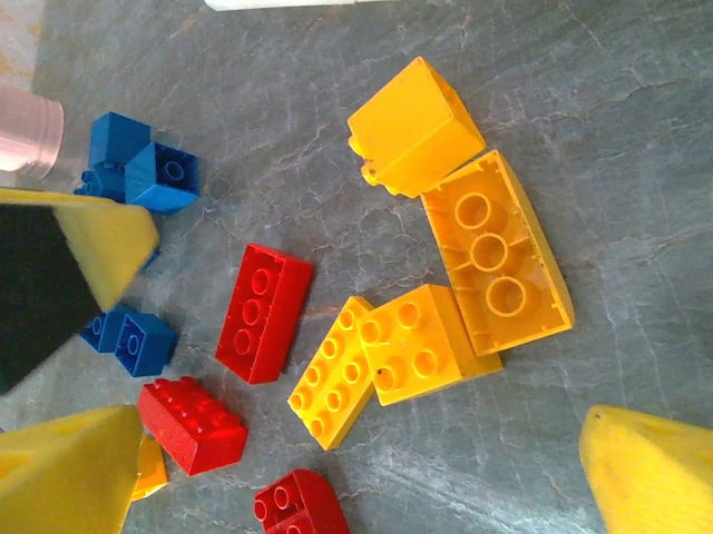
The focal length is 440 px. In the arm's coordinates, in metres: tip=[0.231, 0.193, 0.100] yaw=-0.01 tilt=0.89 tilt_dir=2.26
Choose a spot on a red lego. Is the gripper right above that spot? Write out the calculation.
Red lego: at (192, 425)
Where the gripper would land: (506, 392)
Error right in the picture ~ -0.156 m
Error up in the picture ~ -0.024 m
Picture right, in the arm's axes = (cos(yaw), sin(yaw)) = (cos(-0.01), sin(-0.01)) = (1.000, -0.010)
Picture up, in the arm's axes = (-sin(yaw), cos(yaw)) = (0.010, 1.000)
Move = error right * picture right + error up * picture up = -0.156 * (1.000, -0.010) + (-0.024) * (0.010, 1.000) = (-0.156, -0.022) m
Goal = tip + move = (0.231, 0.193) + (-0.156, -0.022) = (0.075, 0.171) m
Length of the move = sqrt((-0.156)**2 + (-0.022)**2) = 0.158 m
Lined up (within 0.02 m)? 0.158 >= 0.02, so no
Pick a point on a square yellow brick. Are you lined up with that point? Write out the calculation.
Square yellow brick: at (414, 338)
Where the gripper would land: (506, 392)
Error right in the picture ~ -0.015 m
Error up in the picture ~ 0.019 m
Picture right, in the arm's axes = (cos(yaw), sin(yaw)) = (cos(-0.01), sin(-0.01)) = (1.000, -0.010)
Picture up, in the arm's axes = (-sin(yaw), cos(yaw)) = (0.010, 1.000)
Move = error right * picture right + error up * picture up = -0.015 * (1.000, -0.010) + 0.019 * (0.010, 1.000) = (-0.015, 0.019) m
Goal = tip + move = (0.231, 0.193) + (-0.015, 0.019) = (0.216, 0.212) m
Length of the move = sqrt((-0.015)**2 + 0.019**2) = 0.024 m
Lined up (within 0.02 m)? 0.024 >= 0.02, so no
